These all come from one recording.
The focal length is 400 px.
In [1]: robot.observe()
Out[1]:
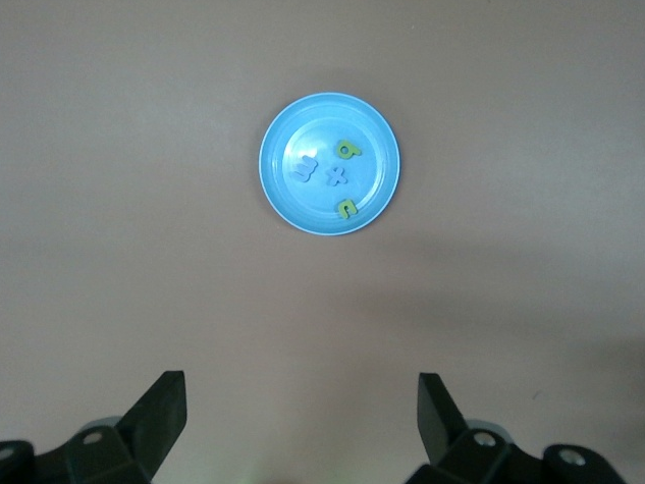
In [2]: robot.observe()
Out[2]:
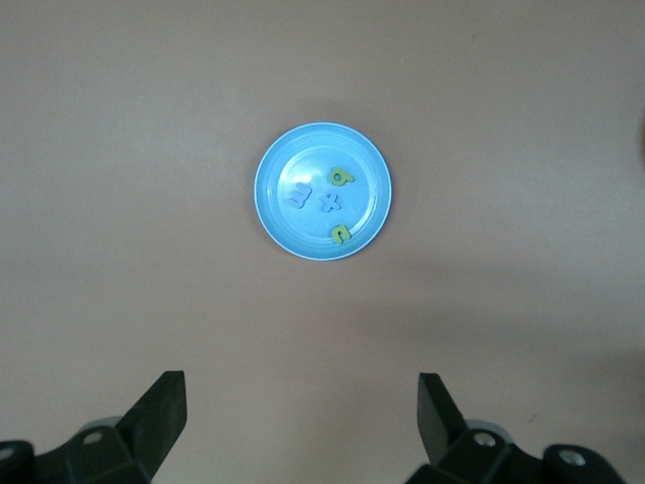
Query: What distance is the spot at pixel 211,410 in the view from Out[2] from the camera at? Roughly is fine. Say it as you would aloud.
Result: Sixty-four centimetres
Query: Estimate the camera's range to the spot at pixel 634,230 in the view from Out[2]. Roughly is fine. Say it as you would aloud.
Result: Sixty centimetres
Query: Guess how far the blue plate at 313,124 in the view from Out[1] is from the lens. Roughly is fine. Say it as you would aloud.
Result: Fifty-seven centimetres
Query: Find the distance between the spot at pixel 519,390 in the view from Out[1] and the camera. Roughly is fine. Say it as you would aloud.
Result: Sixty-three centimetres
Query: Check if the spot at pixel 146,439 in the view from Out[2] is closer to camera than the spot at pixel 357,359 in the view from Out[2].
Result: Yes
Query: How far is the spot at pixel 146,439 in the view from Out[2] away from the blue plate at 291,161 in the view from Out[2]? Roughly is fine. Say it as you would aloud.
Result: Fifty centimetres
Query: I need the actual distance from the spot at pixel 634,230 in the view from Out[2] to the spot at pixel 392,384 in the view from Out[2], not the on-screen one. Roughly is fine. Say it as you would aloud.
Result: Forty-four centimetres
